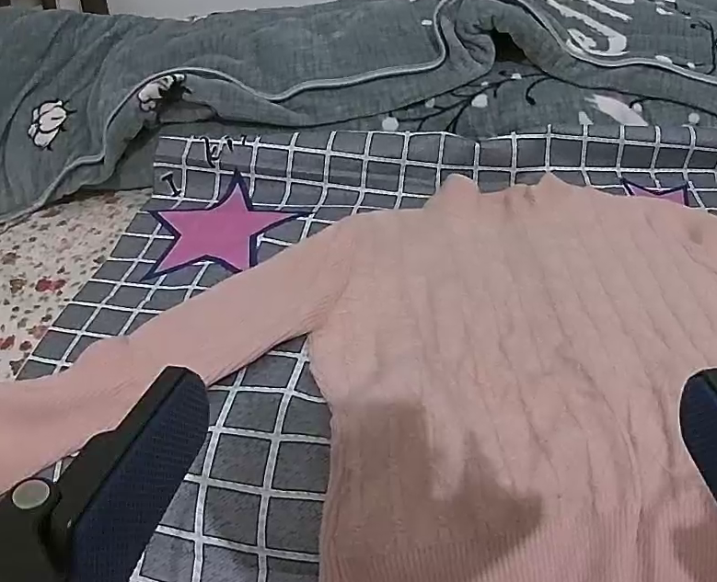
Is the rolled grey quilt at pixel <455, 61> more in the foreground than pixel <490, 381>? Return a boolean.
false

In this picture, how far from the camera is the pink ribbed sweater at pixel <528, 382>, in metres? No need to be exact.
0.36 m

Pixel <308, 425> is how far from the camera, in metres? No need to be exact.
0.37 m

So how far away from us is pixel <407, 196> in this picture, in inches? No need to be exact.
24 in

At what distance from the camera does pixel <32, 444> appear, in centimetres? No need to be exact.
37 cm

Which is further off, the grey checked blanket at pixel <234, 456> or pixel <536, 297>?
pixel <536, 297>

